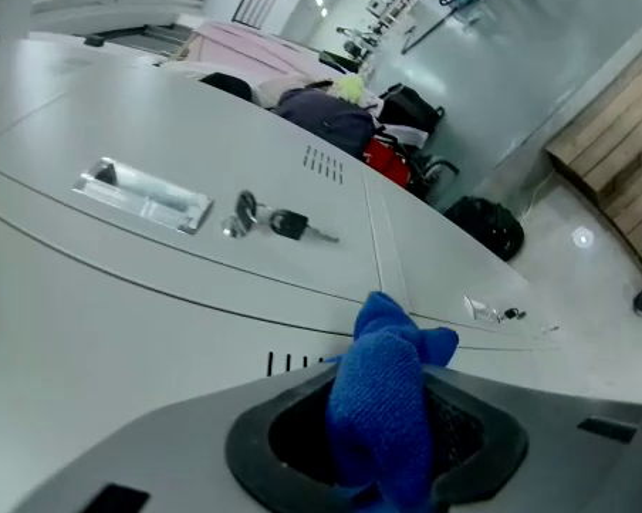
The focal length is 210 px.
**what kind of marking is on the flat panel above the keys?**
there's a small group of short dark slots, like vents.

**In terms of distance from the camera, does the cloth at [384, 412] exceed the surface at [303, 303]?**
Nope.

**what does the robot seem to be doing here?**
it looks like it's wiping down a cabinet while holding something soft.

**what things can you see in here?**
cabinet, keys, blue cloth, bags, wooden planks

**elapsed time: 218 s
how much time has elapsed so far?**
218 seconds have elapsed.

